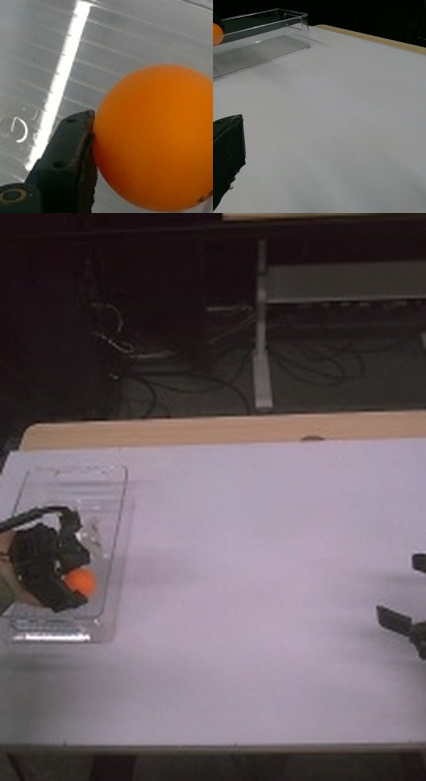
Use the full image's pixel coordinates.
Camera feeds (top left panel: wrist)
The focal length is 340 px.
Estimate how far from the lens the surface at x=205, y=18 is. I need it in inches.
6.5 in

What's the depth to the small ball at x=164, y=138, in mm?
73 mm

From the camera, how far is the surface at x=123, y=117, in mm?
78 mm

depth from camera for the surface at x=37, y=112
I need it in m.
0.193 m

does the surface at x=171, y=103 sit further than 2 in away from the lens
Yes

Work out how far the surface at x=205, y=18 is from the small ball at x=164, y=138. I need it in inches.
4.4 in

